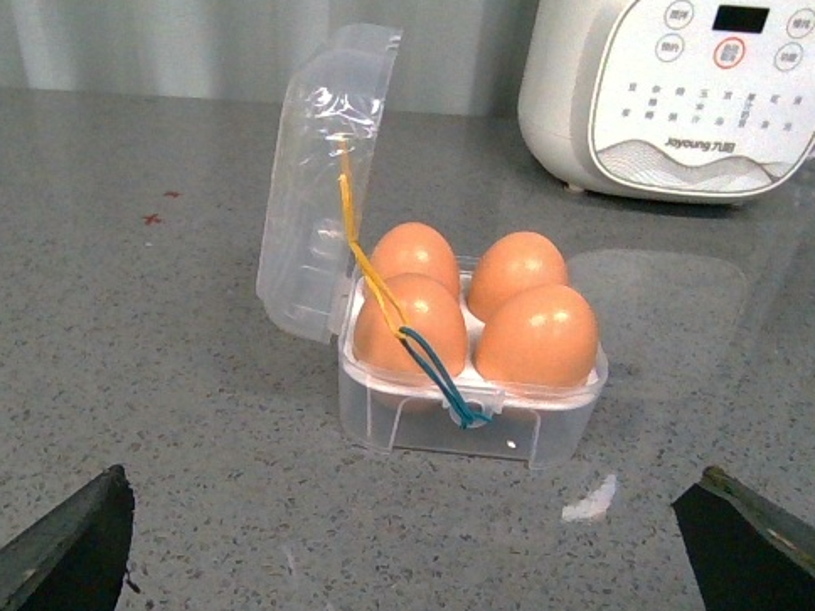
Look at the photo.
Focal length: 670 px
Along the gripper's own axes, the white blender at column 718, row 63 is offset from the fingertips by 22.5 centimetres to the right, 1.7 centimetres up and 37.3 centimetres forward.
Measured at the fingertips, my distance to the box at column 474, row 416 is 13.3 centimetres.
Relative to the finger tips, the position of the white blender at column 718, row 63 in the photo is higher.
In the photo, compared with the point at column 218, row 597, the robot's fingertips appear higher.
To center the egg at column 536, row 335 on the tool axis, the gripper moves 5.6 centimetres to the right and 4.1 centimetres down.
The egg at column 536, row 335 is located 14.1 centimetres from the end effector's fingertips.
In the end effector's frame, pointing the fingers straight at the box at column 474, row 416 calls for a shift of 3.5 centimetres to the right and 6.5 centimetres down.
